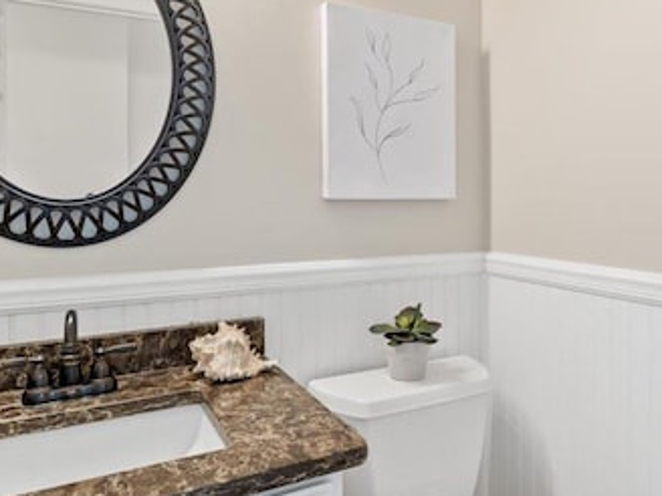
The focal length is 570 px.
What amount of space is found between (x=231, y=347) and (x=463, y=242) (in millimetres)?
808

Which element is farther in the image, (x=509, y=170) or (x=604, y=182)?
(x=509, y=170)

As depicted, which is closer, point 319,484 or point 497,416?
point 319,484

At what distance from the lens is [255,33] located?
1388 mm

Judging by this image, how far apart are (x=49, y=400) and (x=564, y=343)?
3.94ft

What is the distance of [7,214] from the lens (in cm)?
119

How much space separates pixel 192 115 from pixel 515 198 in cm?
93

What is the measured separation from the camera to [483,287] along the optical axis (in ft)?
5.78

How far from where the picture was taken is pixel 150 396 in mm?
1182

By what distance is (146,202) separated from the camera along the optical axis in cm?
130

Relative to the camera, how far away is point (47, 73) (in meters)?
1.21

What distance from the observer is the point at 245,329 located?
141 cm

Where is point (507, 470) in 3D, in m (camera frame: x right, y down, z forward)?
(0.53, 0.66, 1.71)

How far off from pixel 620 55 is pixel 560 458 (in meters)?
1.06

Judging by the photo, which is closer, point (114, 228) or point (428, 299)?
point (114, 228)

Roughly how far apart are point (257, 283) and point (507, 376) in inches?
31.8

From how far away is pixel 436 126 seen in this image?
164 cm

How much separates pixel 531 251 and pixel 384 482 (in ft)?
2.41

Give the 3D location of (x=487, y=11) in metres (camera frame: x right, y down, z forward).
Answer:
(0.49, -0.75, 1.68)

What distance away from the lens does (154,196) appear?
1.31 m

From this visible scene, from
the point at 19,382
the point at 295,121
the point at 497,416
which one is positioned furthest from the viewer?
the point at 497,416

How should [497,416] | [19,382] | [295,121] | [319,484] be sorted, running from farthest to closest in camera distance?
[497,416] > [295,121] > [19,382] > [319,484]

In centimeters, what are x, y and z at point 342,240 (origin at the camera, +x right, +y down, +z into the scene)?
(4, -2, 155)
